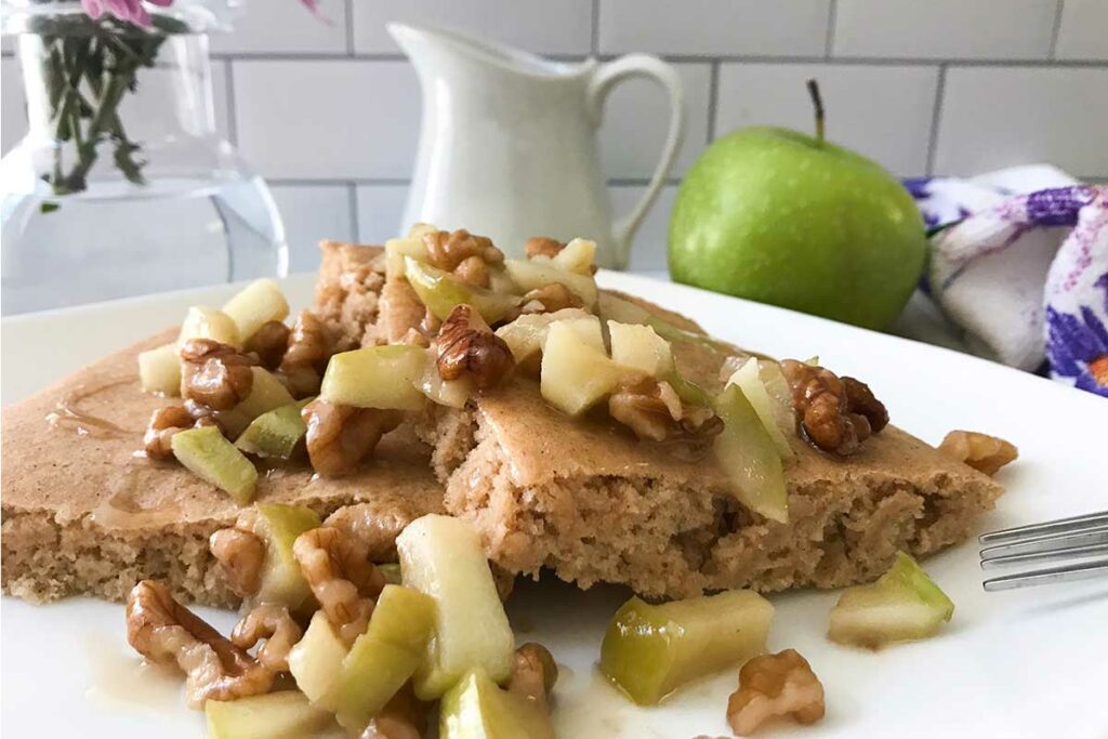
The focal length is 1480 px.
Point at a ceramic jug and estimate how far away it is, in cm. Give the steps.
Position in the image: (523, 143)
Edges: (423, 105), (658, 189)
Apparent size = √((658 - 423)² + (189 - 105)²) = 250 px
Physical size ≈ 7.4 cm
Depth = focal length · physical size / apparent size = 1480 · 7.4 / 250 = 43.8 cm
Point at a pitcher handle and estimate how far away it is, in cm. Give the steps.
Position in the image: (673, 134)
Edges: (627, 265), (642, 54)
Apparent size = √((642 - 627)² + (265 - 54)²) = 212 px
Physical size ≈ 6.3 cm
Depth = focal length · physical size / apparent size = 1480 · 6.3 / 212 = 44.0 cm
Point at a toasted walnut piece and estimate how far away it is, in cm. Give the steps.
Position in the image: (190, 647)
Edges: (128, 599), (255, 695)
Apparent size = √((255 - 128)² + (695 - 599)²) = 159 px
Physical size ≈ 3.1 cm
Depth = focal length · physical size / apparent size = 1480 · 3.1 / 159 = 28.9 cm
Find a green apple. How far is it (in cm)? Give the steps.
Position in the image: (797, 226)
Edges: (678, 195), (922, 262)
Apparent size = √((922 - 678)² + (262 - 195)²) = 253 px
Physical size ≈ 7.3 cm
Depth = focal length · physical size / apparent size = 1480 · 7.3 / 253 = 42.7 cm
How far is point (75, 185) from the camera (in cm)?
40.2
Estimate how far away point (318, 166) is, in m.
0.495
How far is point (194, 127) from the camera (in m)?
0.429
